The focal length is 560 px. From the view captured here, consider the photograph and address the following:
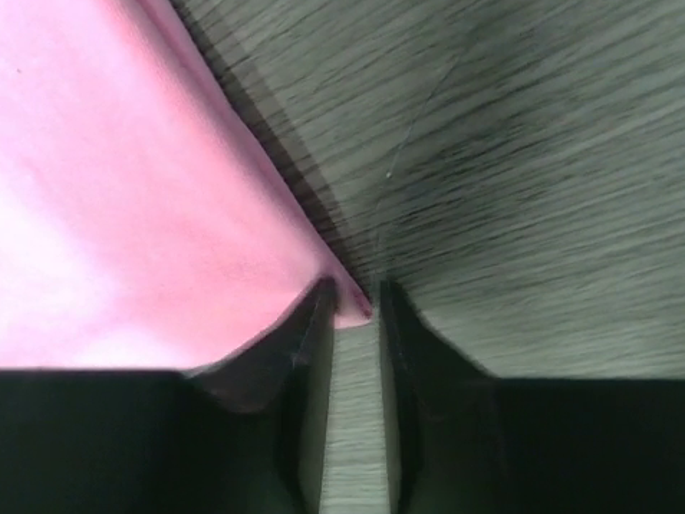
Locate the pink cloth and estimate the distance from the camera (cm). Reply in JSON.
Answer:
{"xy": [48, 171], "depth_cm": 15.5}

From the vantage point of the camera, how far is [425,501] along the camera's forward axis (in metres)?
0.064

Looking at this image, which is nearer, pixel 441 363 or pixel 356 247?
pixel 441 363

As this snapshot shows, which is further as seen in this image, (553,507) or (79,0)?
(79,0)

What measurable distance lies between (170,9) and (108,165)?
0.044 m

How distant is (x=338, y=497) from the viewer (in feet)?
0.726

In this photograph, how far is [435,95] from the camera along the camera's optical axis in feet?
0.384

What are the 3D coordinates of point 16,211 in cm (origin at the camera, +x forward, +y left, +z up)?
(17.0, 9.7, 1.4)

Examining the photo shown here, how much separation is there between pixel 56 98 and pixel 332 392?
117 millimetres

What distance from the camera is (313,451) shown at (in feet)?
0.297

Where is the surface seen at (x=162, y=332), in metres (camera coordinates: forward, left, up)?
(0.177, 0.055, -0.023)

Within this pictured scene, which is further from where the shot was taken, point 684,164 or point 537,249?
point 537,249

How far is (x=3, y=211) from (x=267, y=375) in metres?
0.131

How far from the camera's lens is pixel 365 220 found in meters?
0.142

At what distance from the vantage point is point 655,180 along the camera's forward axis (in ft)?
0.359

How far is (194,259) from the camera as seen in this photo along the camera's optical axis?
15.4 centimetres

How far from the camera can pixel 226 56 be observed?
5.16 inches

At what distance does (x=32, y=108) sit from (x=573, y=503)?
6.12 inches
